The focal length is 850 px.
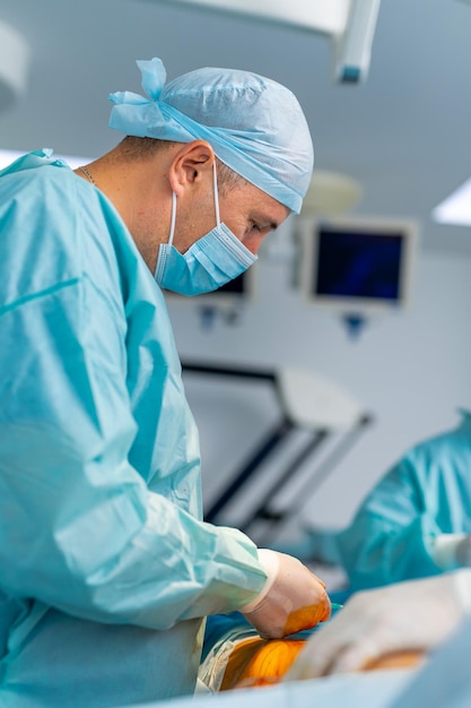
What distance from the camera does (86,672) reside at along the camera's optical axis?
1.06m

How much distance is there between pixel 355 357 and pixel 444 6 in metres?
3.06

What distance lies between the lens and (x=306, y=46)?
101 inches

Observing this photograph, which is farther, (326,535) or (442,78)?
(326,535)

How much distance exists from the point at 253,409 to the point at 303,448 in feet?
1.22

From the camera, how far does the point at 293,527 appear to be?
196 inches

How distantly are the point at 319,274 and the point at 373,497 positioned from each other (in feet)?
4.99

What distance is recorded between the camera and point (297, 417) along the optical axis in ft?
14.5

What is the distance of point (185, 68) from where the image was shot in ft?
9.06

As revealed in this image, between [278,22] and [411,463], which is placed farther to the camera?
[411,463]

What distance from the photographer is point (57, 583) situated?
941 millimetres

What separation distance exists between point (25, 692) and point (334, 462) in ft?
13.7

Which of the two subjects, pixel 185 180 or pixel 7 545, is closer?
pixel 7 545

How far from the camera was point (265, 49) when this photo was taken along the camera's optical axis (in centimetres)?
259

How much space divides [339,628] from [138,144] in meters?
0.85

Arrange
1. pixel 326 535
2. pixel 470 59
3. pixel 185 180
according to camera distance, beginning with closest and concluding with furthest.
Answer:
pixel 185 180
pixel 470 59
pixel 326 535

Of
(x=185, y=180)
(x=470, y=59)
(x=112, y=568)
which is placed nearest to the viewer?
(x=112, y=568)

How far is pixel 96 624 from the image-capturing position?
3.52 ft

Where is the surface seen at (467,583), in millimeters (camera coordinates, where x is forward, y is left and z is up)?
(824, -223, -221)

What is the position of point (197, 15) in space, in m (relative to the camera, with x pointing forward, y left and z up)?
(2.39, 0.11, 0.95)

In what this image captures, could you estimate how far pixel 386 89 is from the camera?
284cm

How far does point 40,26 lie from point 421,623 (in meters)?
2.25

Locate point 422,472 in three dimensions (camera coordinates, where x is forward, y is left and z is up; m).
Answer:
(2.57, -0.56, -0.36)
